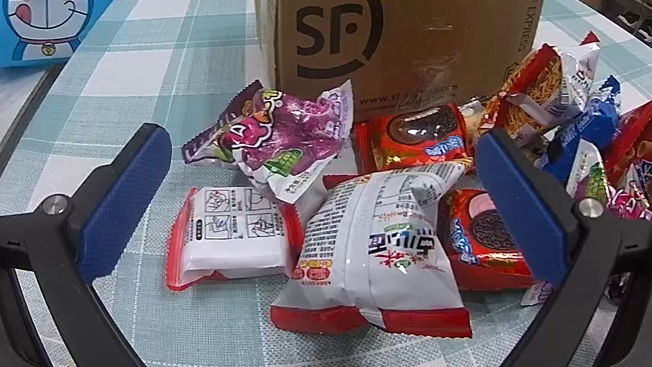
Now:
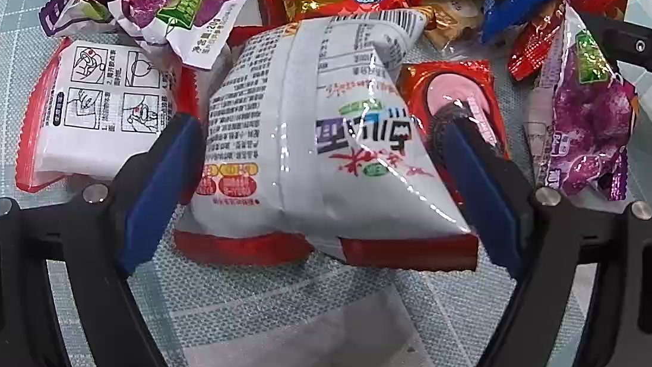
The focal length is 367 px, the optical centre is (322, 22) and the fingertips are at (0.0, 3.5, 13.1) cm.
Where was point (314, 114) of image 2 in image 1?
[369, 231]
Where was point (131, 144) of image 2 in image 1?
[255, 245]
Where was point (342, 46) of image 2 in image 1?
[393, 190]
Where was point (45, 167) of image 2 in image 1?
[192, 267]
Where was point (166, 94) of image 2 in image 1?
[277, 212]
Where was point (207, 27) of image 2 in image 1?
[299, 176]
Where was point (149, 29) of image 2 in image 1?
[258, 172]
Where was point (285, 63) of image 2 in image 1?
[357, 200]
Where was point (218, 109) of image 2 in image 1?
[312, 228]
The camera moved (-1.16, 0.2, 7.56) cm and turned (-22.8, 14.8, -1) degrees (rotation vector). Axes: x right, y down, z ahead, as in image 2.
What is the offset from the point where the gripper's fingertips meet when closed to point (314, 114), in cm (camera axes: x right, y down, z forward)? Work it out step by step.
Same point in image 1: (369, 231)
Lens distortion: too large to triangulate
Depth ~ 10.5 cm
Right of the camera = (x - centre x) * depth / focal length = (314 - 322) * 10.5 / 367 = -0.2 cm
Down from the camera = (y - centre y) * depth / focal length = (114 - 22) * 10.5 / 367 = 2.6 cm
From the fingertips = (right, down, depth) - fingertips = (-0.2, 2.6, 10.5) - (0.0, 3.5, 13.1) = (-0.2, -0.9, -2.6) cm
Between the fingers? maybe
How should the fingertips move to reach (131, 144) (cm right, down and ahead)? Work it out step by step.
Same point in image 1: (255, 245)
Lens distortion: too large to triangulate
Depth ~ 13.1 cm
Right of the camera ~ -7.9 cm
Down from the camera ~ 5.1 cm
From the fingertips = (right, down, depth) - fingertips = (-7.9, 5.1, 13.1) - (0.0, 3.5, 13.1) = (-7.9, 1.6, 0.0) cm
Between the fingers? no
